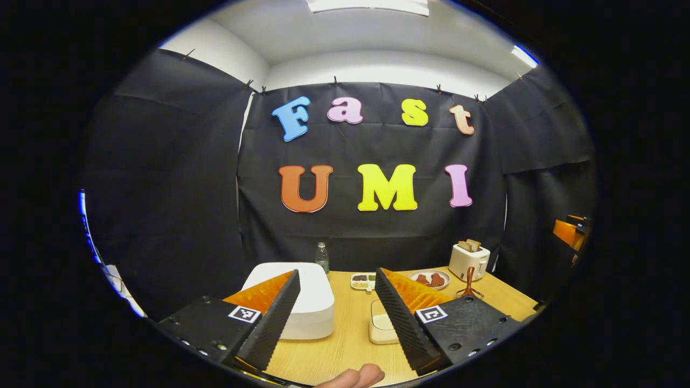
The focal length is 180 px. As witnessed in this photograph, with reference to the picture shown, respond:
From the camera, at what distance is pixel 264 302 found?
7.7 cm

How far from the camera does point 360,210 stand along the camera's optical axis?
912 millimetres

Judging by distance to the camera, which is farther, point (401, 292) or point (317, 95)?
point (317, 95)

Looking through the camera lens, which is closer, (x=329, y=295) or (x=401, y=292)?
(x=401, y=292)

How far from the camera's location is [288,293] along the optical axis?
4.02 inches

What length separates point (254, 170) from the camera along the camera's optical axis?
3.005 feet

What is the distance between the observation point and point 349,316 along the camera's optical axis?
41.3cm

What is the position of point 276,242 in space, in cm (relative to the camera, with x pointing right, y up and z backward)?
(-38.9, -29.6, -88.9)

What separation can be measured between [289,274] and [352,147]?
89.2 cm

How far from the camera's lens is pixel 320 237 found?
2.954 feet

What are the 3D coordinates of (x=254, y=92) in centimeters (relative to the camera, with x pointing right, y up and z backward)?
(-71.8, 93.0, -98.2)

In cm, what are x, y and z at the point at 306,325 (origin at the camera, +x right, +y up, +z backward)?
(-8.1, -31.0, -26.1)

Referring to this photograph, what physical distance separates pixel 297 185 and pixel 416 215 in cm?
68.6

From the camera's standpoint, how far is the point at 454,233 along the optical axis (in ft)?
2.78

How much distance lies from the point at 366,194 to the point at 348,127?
0.45 metres

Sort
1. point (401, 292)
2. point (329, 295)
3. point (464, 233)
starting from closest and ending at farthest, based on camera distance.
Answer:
point (401, 292) < point (329, 295) < point (464, 233)

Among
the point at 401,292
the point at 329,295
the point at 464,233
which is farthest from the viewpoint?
the point at 464,233

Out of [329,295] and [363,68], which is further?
[363,68]

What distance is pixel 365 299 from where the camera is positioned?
520 millimetres

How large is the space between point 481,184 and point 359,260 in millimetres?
884

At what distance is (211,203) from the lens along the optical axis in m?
0.70

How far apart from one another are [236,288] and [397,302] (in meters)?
1.10

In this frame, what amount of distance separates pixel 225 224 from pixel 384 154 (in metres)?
0.99
